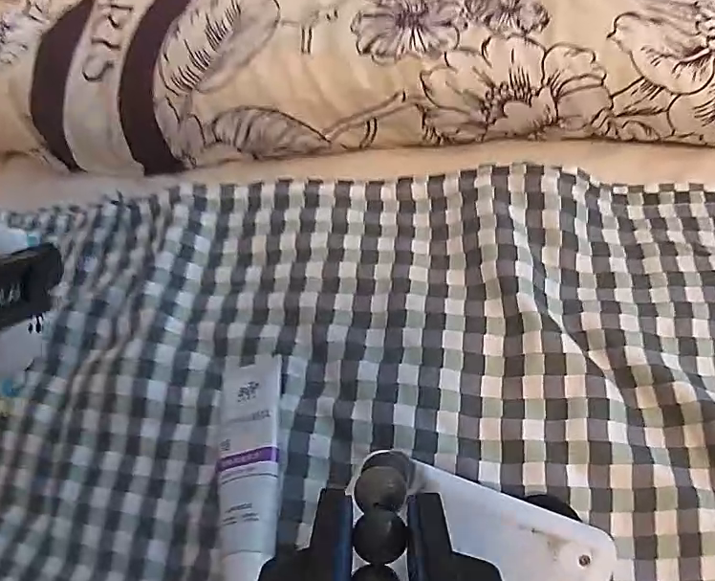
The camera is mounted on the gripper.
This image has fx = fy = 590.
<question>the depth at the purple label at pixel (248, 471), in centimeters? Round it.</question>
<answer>24 centimeters.</answer>
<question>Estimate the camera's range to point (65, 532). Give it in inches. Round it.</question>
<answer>10 inches.</answer>
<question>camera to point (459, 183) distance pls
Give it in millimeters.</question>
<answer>324 millimeters.</answer>
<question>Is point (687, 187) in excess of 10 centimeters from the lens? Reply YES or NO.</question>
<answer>YES.</answer>
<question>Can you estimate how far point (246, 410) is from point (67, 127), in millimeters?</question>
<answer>284 millimeters.</answer>
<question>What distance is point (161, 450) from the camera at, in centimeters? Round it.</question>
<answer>27 centimeters.</answer>
